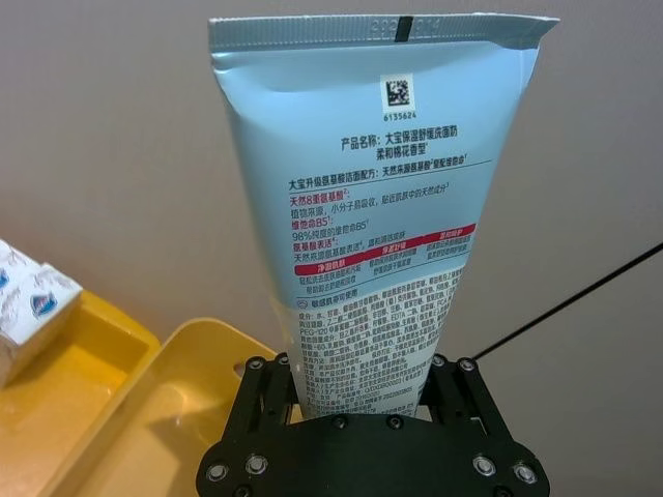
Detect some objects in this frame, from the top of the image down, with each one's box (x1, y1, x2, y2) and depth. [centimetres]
- white cardboard box: [0, 264, 82, 386], 28.8 cm
- yellow plastic bin: [0, 292, 160, 497], 34.2 cm
- yellow plastic bin: [45, 319, 273, 497], 37.1 cm

